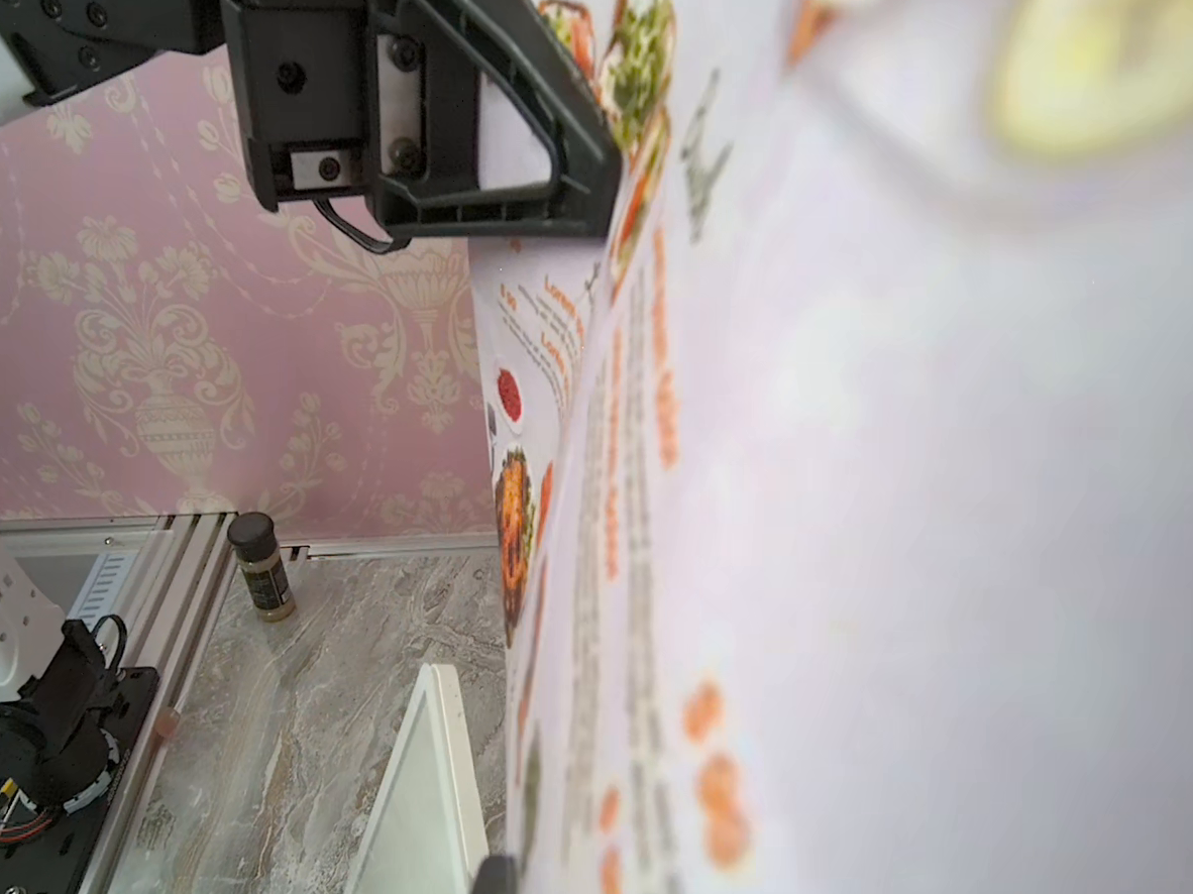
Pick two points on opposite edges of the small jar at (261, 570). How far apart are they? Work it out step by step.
Real size: about 11.1 cm
Endpoints: (246, 513), (275, 621)
Size in pixels = sqrt((275 - 246)^2 + (621 - 513)^2) = 112 px
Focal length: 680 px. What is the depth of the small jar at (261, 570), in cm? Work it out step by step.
Depth = focal length * real size / size in pixels = 680 * 11.1 / 112 = 67.4 cm
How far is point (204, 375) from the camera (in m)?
0.704
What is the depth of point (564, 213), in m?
0.137
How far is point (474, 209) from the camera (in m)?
0.157
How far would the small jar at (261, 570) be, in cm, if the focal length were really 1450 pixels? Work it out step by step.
Depth = focal length * real size / size in pixels = 1450 * 11.1 / 112 = 143.7 cm
